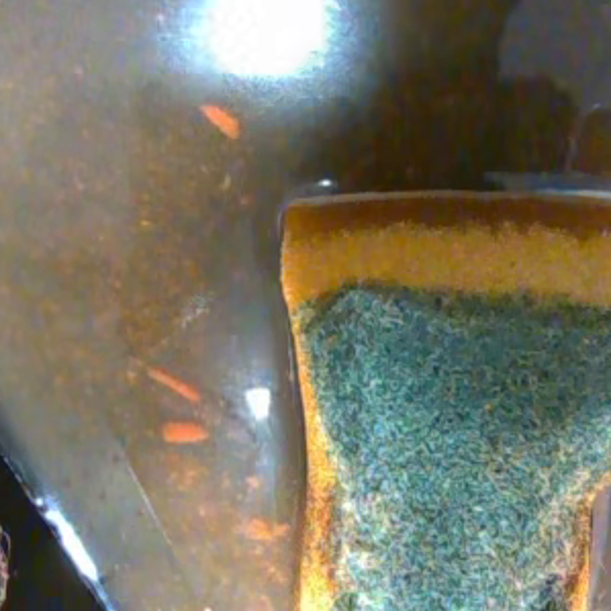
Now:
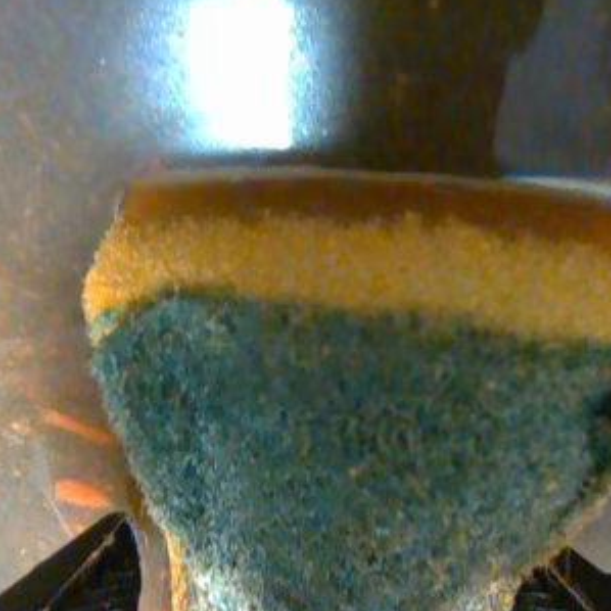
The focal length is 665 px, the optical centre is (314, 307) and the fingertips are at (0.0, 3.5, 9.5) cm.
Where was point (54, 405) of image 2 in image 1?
[159, 364]
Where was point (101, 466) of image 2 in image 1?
[195, 414]
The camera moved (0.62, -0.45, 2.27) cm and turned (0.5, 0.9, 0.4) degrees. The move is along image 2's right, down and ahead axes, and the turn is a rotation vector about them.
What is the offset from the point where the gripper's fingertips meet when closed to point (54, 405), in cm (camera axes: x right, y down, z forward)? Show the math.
Same point in image 1: (159, 364)
Lens distortion: small
Without the rotation = (159, 364) rotated by (-0.5, -0.9, -0.4) degrees = (148, 371)
Shift in x = 148 - 54 = 94 px
Pixels from centre = 148 - 314 = -166 px
Depth = (focal length * move right - pixels from centre * move ahead) / shift = (665 * 0.62 - (-166) * 2.27) / 94 = (412.3 - (-376.82)) / 94 = 789.12 / 94 = 8.4 cm
Right of the camera = (x - centre x) * depth / focal length = (54 - 314) * 8.4 / 665 = -3.3 cm
Down from the camera = (y - centre y) * depth / focal length = (405 - 307) * 8.4 / 665 = 1.2 cm
From the fingertips = (right, down, depth) - fingertips = (-3.3, 1.2, 8.4) - (0.0, 3.5, 9.5) = (-3.3, -2.3, -1.1) cm
If I closed now, would that point be between the fingertips? no
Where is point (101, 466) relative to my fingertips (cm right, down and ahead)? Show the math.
Same point in image 1: (195, 414)
Lens distortion: small
Without the rotation = (195, 414) rotated by (-0.5, -0.9, -0.4) degrees = (185, 421)
Shift in x = 185 - 101 = 84 px
Pixels from centre = 185 - 314 = -129 px
Depth = (focal length * move right - pixels from centre * move ahead) / shift = (665 * 0.62 - (-129) * 2.27) / 84 = (412.3 - (-292.83)) / 84 = 705.13 / 84 = 8.4 cm
Right of the camera = (x - centre x) * depth / focal length = (101 - 314) * 8.4 / 665 = -2.7 cm
Down from the camera = (y - centre y) * depth / focal length = (466 - 307) * 8.4 / 665 = 2.0 cm
From the fingertips = (right, down, depth) - fingertips = (-2.7, 2.0, 8.4) - (0.0, 3.5, 9.5) = (-2.7, -1.5, -1.1) cm
If I closed now, would that point be between the fingertips? maybe
